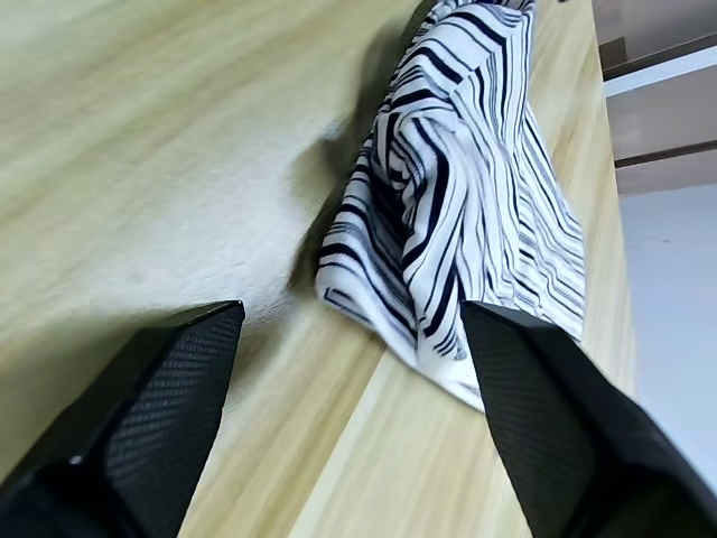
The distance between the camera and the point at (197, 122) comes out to 9.9 cm.
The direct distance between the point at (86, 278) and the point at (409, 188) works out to 9.7 cm.
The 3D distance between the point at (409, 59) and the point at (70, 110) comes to 11.5 cm.
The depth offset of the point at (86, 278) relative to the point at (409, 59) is -5.4 cm.
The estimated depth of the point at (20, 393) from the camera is 7.2 cm.
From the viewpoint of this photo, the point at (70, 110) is 7.9 cm away.
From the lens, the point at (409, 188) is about 12.0 cm away.
